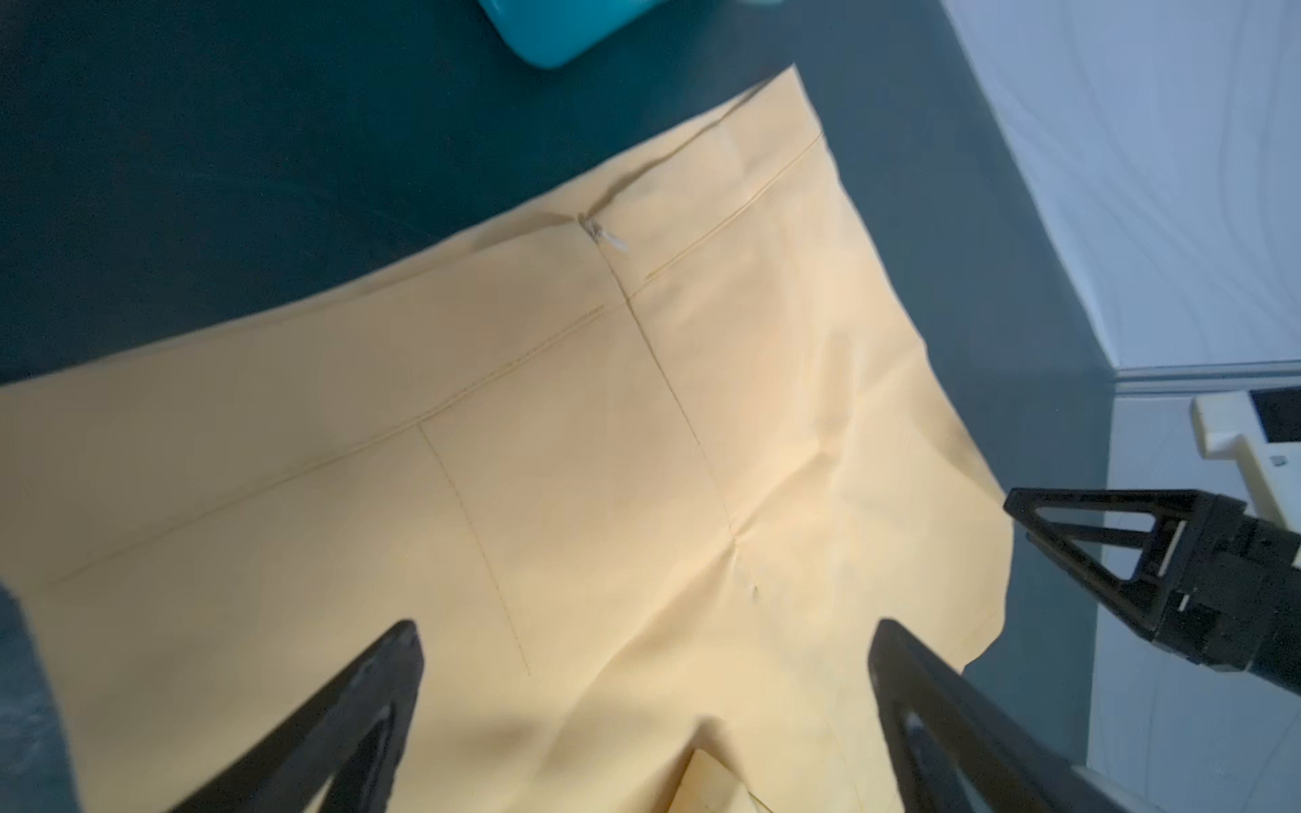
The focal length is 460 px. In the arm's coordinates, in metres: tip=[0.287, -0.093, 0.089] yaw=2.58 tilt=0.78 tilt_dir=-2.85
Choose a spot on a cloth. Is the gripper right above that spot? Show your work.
Cloth: pixel (607, 442)
Going straight down, the gripper lands at: (516, 569)
Gap right in the image ≈ 0.035 m
Gap up in the image ≈ 0.042 m
Image right, in the arm's axes = (cos(yaw), sin(yaw)) = (cos(2.58), sin(2.58)) = (-0.846, 0.533)
Image up, in the arm's axes = (-sin(yaw), cos(yaw)) = (-0.533, -0.846)
Move = gap right · image right + gap up · image up = 0.035 · (-0.846, 0.533) + 0.042 · (-0.533, -0.846) = (-0.052, -0.017) m
New position = tip + move = (0.287, -0.093) + (-0.052, -0.017) = (0.235, -0.110) m
Distance to move = √((-0.052)² + (-0.017)²) = 0.055 m
Lined up (within 0.02 m)? 0.055 ≥ 0.02, so no
